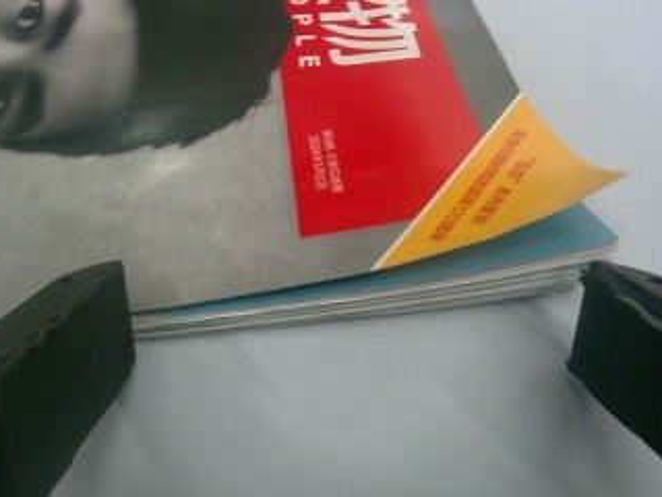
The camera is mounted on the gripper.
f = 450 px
1. Need depth of the magazine at 309,164 from the camera. Give it in millimeters.
123 millimetres, roughly.
2. Compute the depth of the surface at 607,239 in camera coordinates. Give it in millimeters.
The camera is 117 millimetres from the surface at 607,239.
3. farther from camera: the surface at 325,141 than the surface at 27,259? Reply YES or NO.
YES
4. In this picture, how far from the camera is the surface at 247,239 in millimeters?
About 98 millimetres from the camera.
